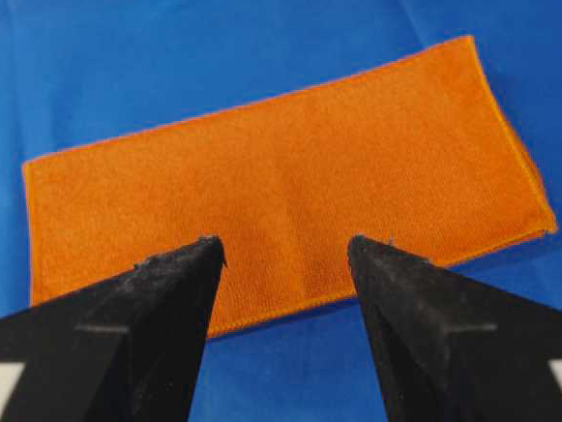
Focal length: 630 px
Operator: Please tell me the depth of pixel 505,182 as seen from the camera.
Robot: 354 millimeters
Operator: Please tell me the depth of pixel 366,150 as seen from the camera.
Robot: 374 millimeters
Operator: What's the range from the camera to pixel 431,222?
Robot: 347 millimeters
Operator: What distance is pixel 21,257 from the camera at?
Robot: 355 millimeters
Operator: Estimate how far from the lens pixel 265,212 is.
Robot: 356 millimeters
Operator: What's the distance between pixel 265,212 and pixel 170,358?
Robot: 234 millimeters
